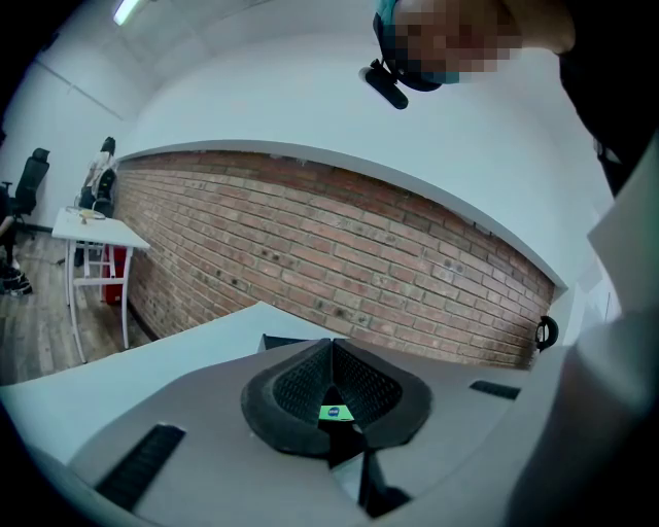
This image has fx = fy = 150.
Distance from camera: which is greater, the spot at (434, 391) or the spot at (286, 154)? The spot at (286, 154) is deeper.
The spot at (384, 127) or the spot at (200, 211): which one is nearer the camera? Should be the spot at (384, 127).
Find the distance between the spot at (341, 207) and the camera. Its depth is about 63.3 cm.
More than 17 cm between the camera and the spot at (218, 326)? yes
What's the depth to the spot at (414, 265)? Roughly 60.1 cm from the viewpoint.
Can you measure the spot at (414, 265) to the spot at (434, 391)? Roughly 63.9 cm.
